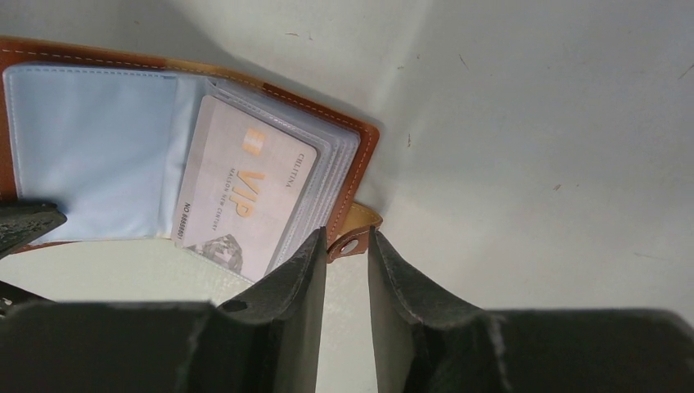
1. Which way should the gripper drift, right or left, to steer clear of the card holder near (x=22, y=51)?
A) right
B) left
A)
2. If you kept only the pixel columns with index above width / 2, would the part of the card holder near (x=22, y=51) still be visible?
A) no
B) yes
A)
